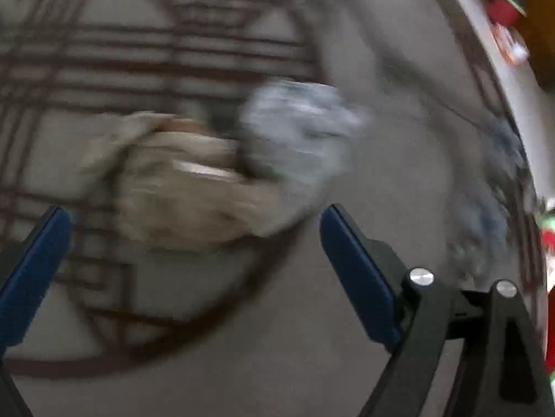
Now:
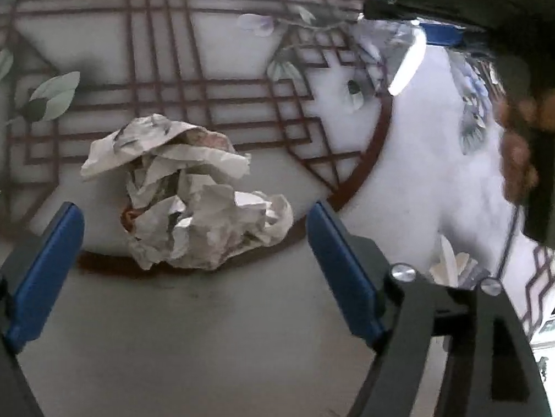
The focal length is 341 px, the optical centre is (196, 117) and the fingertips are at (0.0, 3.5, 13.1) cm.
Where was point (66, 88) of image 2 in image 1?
out of view
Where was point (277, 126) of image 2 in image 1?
[72, 262]
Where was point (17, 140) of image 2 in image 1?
out of view
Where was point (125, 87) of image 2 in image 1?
out of view
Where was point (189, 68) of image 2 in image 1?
[11, 174]
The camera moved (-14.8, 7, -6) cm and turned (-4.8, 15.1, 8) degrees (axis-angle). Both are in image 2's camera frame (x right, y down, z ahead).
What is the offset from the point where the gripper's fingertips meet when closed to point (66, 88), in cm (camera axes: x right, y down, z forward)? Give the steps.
Same point in image 1: out of view, so can't triangulate
Depth by eye ~ 18.9 cm
Right of the camera ~ -7.6 cm
Down from the camera ~ -1.7 cm
Offset = (right, down, depth) - fingertips = (-7.6, -1.7, 18.9) - (0.0, 3.5, 13.1) = (-7.6, -5.2, 5.8) cm
Between the fingers? no
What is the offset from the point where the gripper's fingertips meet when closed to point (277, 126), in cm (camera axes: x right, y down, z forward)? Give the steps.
Same point in image 1: (72, 262)
Lens distortion: large, but it mostly cancels out here
With the camera's turn undone = (72, 262) rotated by (4.8, -15.1, -8) degrees = (-13, 270)
Disparity in x = -13 - 277 = -290 px
Pixels from centre = -13 - 196 = -209 px
Depth = (focal length * move right - pixels from centre * move ahead) / disparity = (341 * (-14.8) - (-209) * (-6)) / (-290) = (-5046.8 - 1254) / (-290) = -6300.8 / (-290) = 21.7 cm
Right of the camera = (x - centre x) * depth / focal length = (277 - 196) * 21.7 / 341 = 5.2 cm
Down from the camera = (y - centre y) * depth / focal length = (126 - 117) * 21.7 / 341 = 0.6 cm
Offset = (right, down, depth) - fingertips = (5.2, 0.6, 21.7) - (0.0, 3.5, 13.1) = (5.2, -2.9, 8.6) cm
Between the fingers? no
